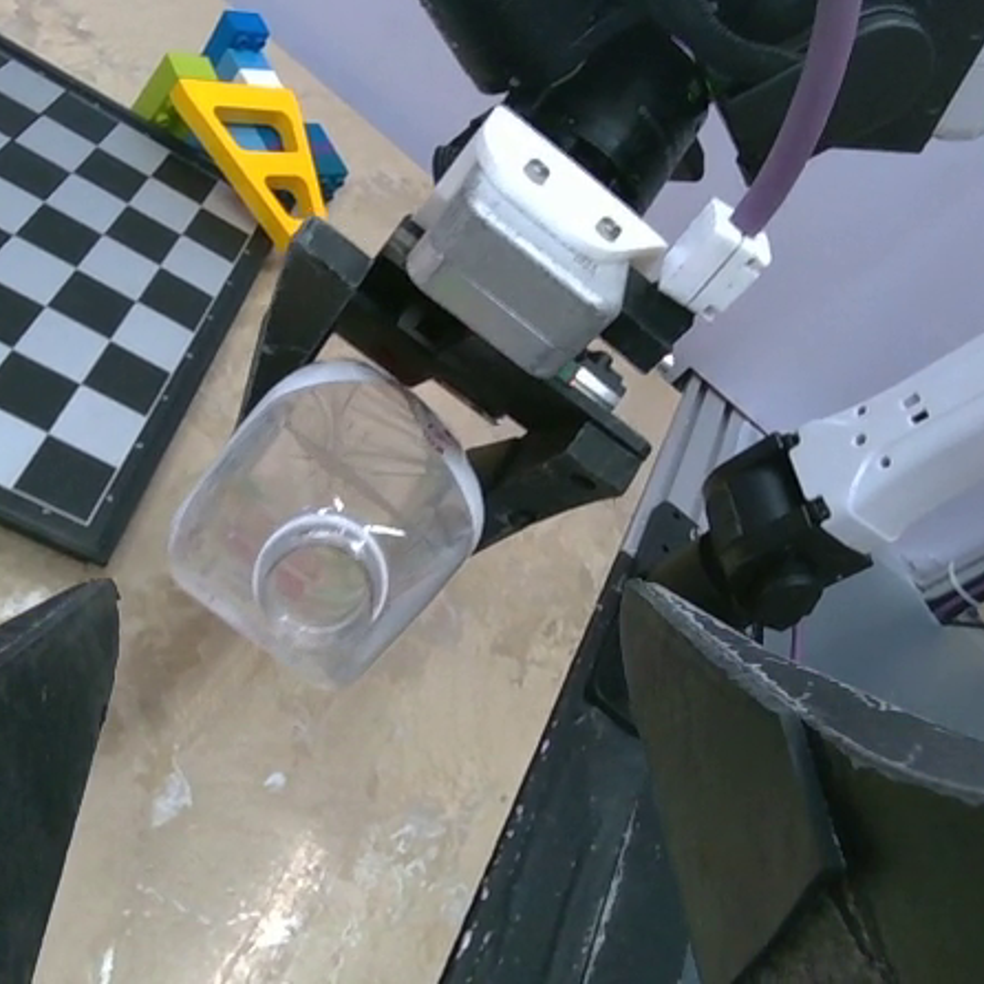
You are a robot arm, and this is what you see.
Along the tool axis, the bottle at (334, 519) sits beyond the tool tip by 3.6 centimeters.
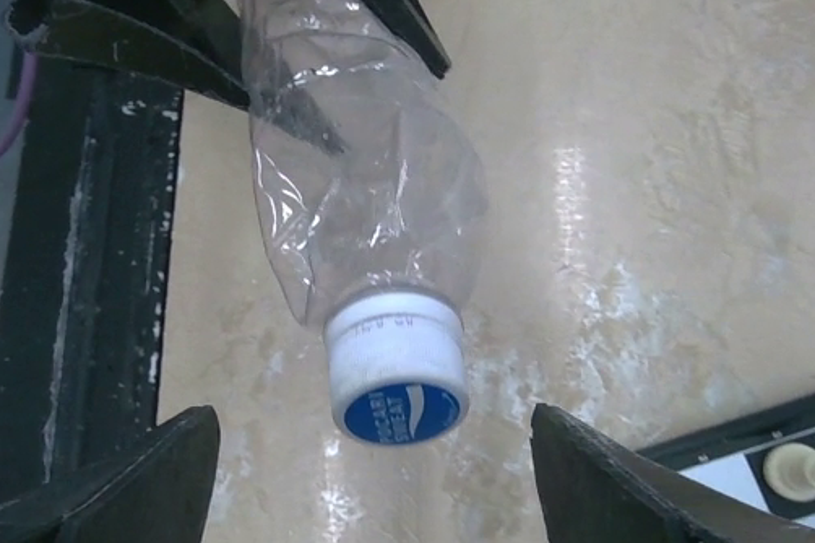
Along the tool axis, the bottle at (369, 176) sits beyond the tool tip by 4.5 centimeters.
